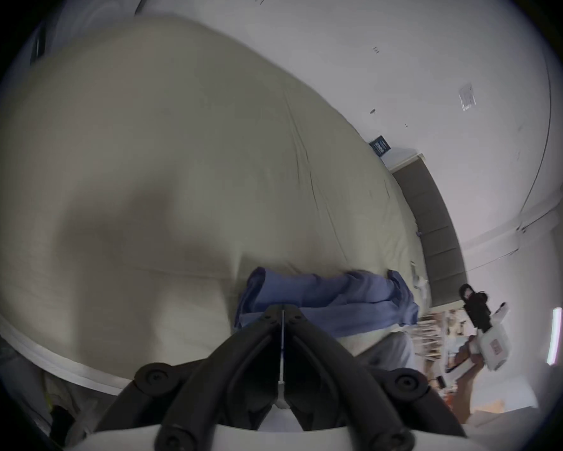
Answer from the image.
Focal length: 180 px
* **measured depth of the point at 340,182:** 448 millimetres
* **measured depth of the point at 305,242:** 275 millimetres
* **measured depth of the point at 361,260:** 379 millimetres
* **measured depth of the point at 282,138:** 348 millimetres
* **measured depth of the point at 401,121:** 959 millimetres
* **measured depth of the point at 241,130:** 278 millimetres
